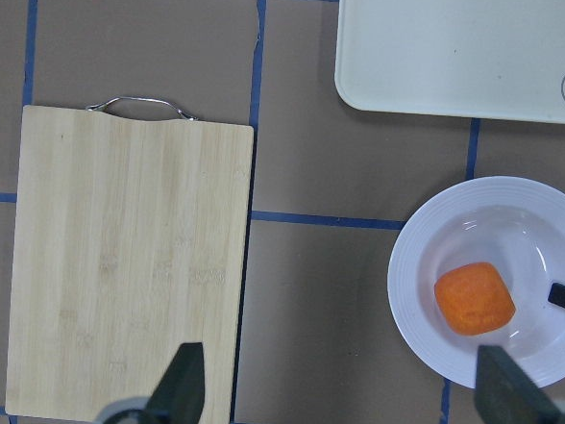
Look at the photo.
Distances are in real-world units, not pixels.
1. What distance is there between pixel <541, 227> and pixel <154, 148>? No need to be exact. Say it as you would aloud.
Four hundred eighteen millimetres
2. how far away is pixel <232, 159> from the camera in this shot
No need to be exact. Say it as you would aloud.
Four hundred seventy-three millimetres
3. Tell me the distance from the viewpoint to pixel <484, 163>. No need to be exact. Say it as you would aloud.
Four hundred eighty-eight millimetres
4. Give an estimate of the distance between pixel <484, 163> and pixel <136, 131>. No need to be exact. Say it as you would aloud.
Three hundred seventy-nine millimetres
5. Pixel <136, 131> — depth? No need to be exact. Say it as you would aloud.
Four hundred seventy-three millimetres
